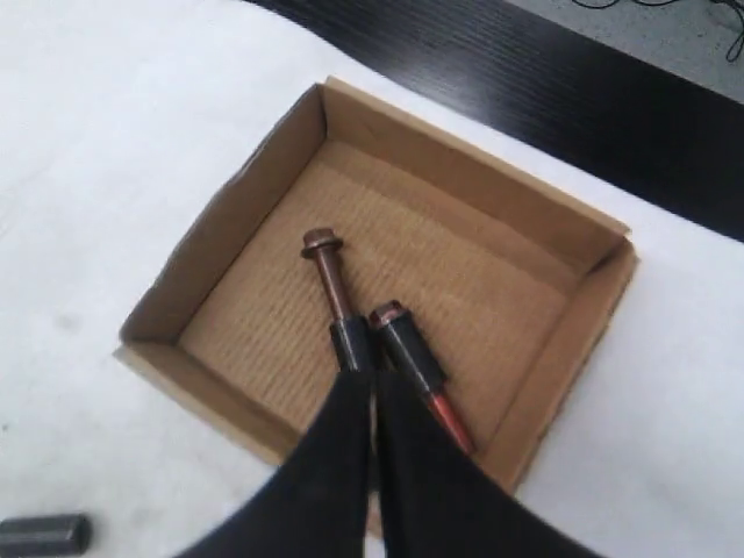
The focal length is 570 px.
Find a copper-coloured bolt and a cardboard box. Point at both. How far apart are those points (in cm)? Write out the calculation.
Copper-coloured bolt: pixel (321, 243), depth ≈ 28.1 cm
Cardboard box: pixel (513, 273), depth ≈ 29.0 cm
Offset across the image ≈ 9.8 cm
Depth offset = 29.0 - 28.1 = 0.9 cm
Distance = √(offset across the image² + depth offset²) = √(9.8² + 0.9²) = 9.8 cm
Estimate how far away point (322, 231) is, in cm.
28.6
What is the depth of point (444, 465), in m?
0.08
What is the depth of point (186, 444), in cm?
27.1
